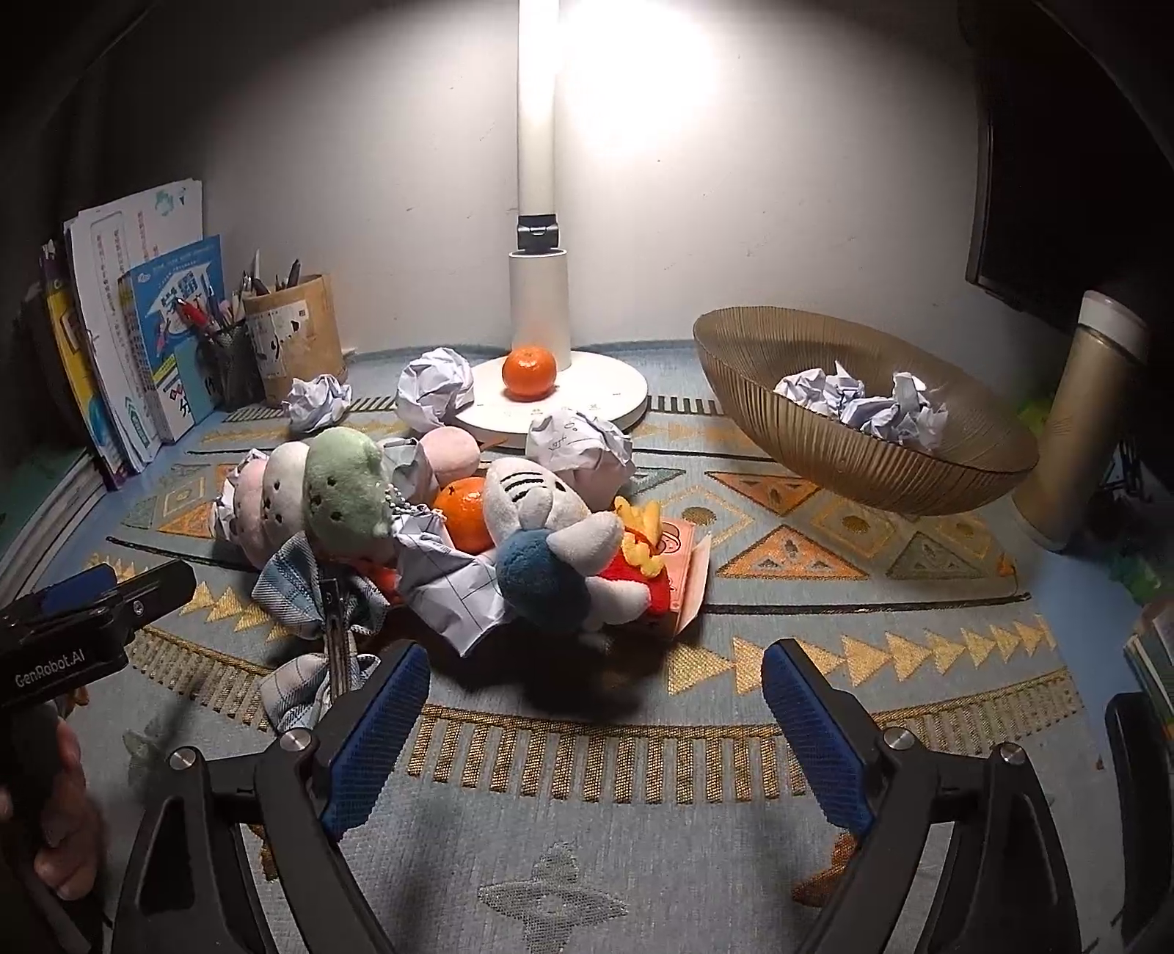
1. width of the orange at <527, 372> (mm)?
39mm
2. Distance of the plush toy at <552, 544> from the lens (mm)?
136mm
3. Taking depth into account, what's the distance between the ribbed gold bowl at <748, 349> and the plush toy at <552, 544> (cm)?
30.3cm
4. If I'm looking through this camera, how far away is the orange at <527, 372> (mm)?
304mm
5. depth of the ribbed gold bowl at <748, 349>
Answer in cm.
35.2cm
